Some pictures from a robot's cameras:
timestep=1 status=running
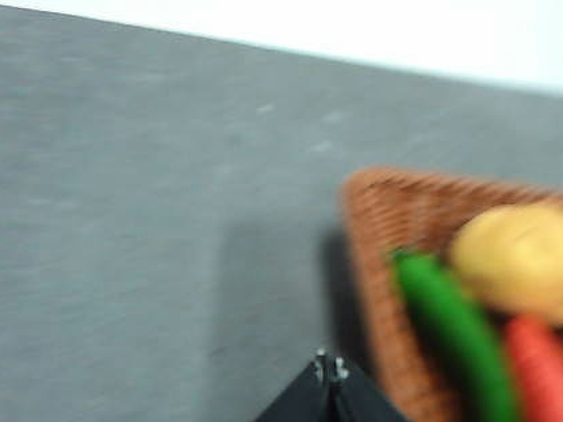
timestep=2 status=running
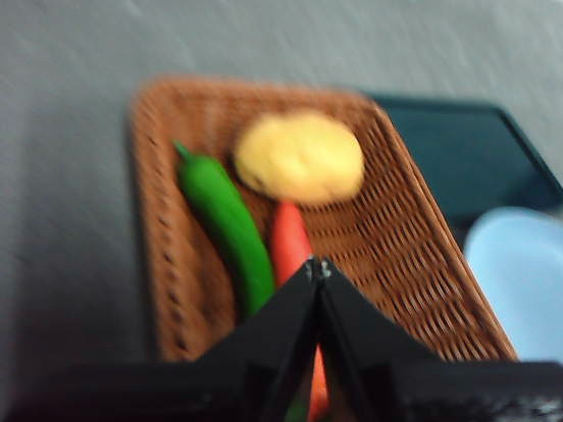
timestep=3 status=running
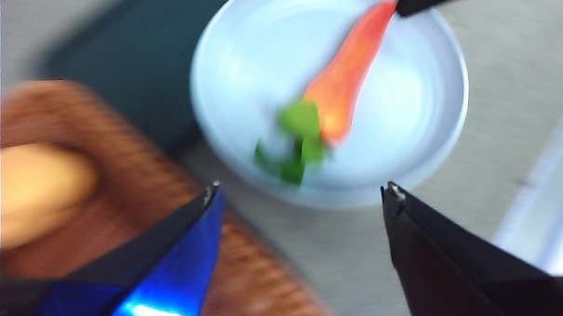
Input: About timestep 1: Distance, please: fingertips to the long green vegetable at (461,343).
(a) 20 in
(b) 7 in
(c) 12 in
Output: b
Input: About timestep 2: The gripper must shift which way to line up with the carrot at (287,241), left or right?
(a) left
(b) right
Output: a
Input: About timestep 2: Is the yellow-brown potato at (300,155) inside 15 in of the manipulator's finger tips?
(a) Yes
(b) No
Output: a
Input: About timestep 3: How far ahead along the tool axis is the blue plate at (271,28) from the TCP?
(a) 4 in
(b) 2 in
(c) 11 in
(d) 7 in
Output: c
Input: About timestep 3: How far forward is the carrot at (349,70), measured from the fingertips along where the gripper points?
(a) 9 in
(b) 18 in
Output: a
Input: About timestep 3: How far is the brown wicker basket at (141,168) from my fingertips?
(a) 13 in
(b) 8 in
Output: b
